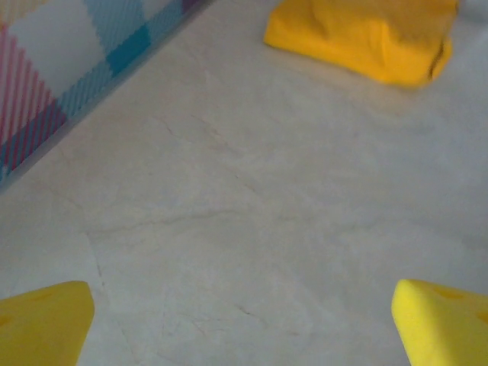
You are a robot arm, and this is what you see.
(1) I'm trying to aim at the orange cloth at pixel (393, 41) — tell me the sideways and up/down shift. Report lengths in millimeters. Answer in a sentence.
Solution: Depth aside, aligning with the orange cloth at pixel (393, 41) needs a move of 162 millimetres to the right and 70 millimetres up.
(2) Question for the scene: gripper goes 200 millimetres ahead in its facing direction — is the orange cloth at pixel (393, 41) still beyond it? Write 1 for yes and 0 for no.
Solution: 1
